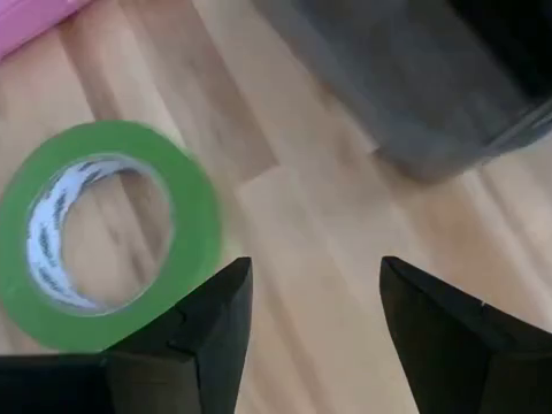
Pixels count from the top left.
The camera sees the spot at (455, 177) at a depth of 19.5 cm.
The distance separating the spot at (436, 367) and the spot at (115, 51) is roughly 25.3 cm.
Between the spot at (436, 367) and the spot at (115, 51), the one lying at greater depth is the spot at (115, 51).
The z-distance from the camera to the spot at (508, 25) is 18.4 cm.
The additional distance from the camera to the spot at (524, 120), beyond the spot at (67, 382), is 15.9 cm.
The camera sees the spot at (280, 58) at a depth of 22.4 cm.
